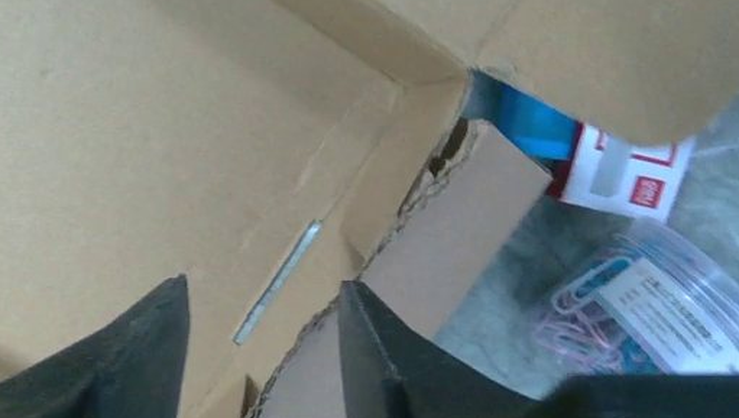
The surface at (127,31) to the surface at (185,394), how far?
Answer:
Just about 5.7in.
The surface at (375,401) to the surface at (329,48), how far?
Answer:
Just about 6.3in.
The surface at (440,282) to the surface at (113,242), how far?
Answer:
Just about 5.2in.
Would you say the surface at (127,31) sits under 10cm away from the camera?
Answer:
no
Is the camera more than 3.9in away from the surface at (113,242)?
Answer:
yes
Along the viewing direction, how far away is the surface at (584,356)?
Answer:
Estimated at 8.3in.
